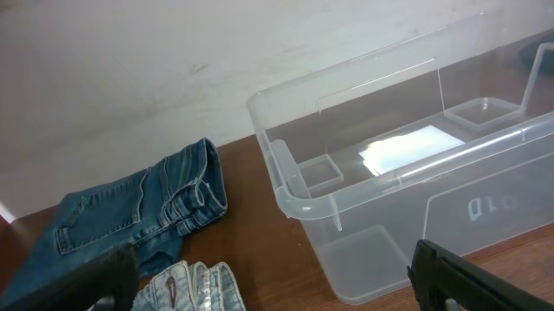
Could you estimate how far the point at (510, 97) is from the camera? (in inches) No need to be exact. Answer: 17
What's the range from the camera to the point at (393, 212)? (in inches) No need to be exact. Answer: 8
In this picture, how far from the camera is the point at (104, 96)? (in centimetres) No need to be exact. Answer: 56
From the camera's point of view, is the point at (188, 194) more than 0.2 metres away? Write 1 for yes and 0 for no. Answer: 1
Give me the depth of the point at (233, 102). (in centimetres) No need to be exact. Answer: 60
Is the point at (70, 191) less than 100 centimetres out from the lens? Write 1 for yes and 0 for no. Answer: 1
